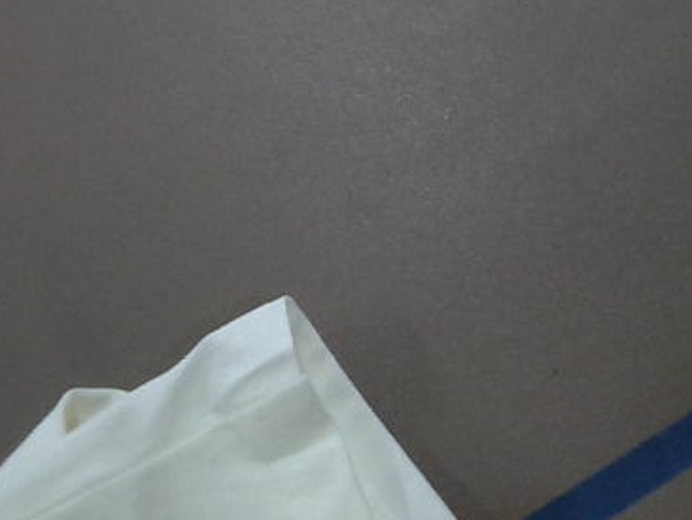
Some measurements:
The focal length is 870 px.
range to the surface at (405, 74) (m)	0.25
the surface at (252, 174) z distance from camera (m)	0.25
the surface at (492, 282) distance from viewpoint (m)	0.23
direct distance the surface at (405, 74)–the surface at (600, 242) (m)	0.07
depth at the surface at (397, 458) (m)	0.22
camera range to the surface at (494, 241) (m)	0.23
